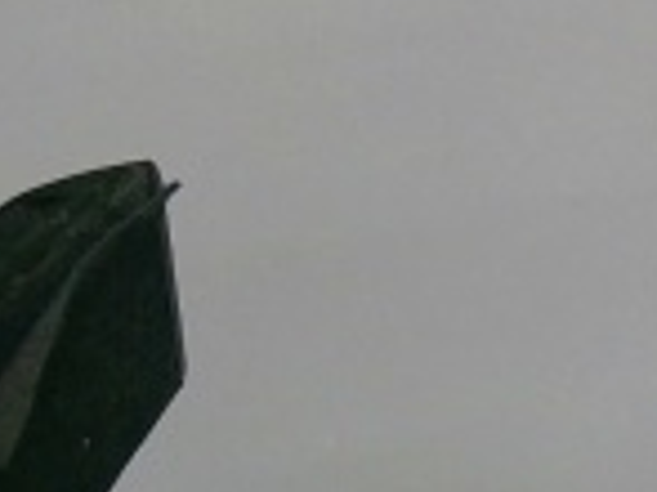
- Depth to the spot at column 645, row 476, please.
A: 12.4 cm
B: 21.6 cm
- B: 21.6 cm
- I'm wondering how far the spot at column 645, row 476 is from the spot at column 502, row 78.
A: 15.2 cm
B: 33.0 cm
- A: 15.2 cm
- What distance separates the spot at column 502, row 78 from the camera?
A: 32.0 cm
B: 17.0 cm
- A: 32.0 cm
